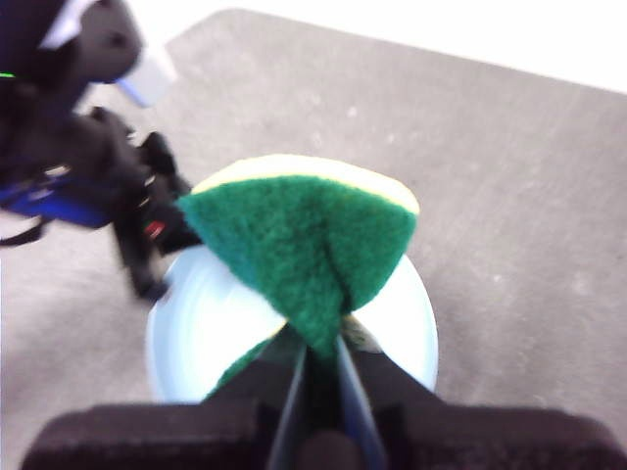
Depth estimate for the point at (574, 238), please. In centimetres, please. Digits only. 45.2
What's the length of the vector from the plate seen at (191, 334) to the yellow-and-green sponge seen at (313, 235)? In centimetres, please. Digits only. 27.7
Which is farther from the spot the photo was taken from, the yellow-and-green sponge seen at (313, 235) or the plate seen at (191, 334)? plate
How far apart, point to point, are the point at (332, 40) and the point at (215, 162)? In centimetres, please. Digits only. 33.0
Could you check which is nearer to the camera, the point at (215, 162) or the point at (545, 354)? point at (545, 354)
Which has the larger depth value, the point at (139, 381) or the point at (49, 270)? point at (49, 270)
